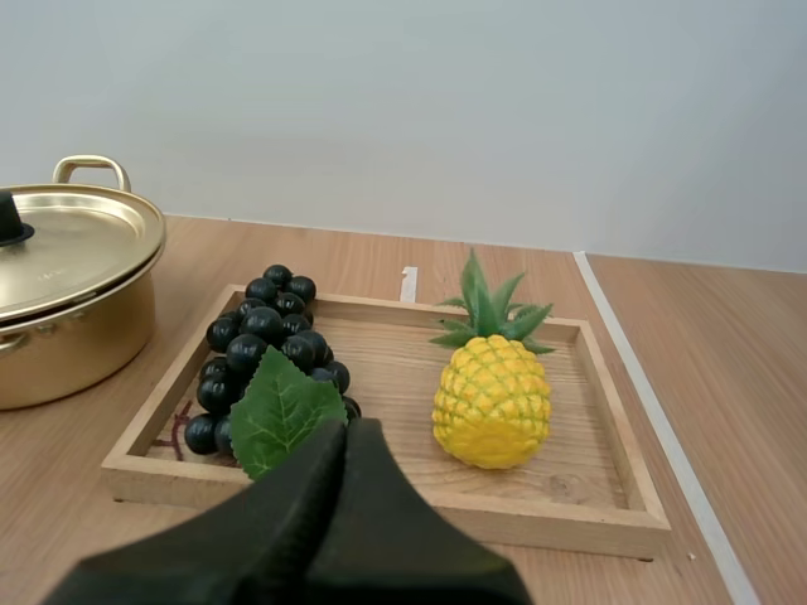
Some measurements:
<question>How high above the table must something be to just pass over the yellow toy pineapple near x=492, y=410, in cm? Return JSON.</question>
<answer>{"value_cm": 6.6}</answer>
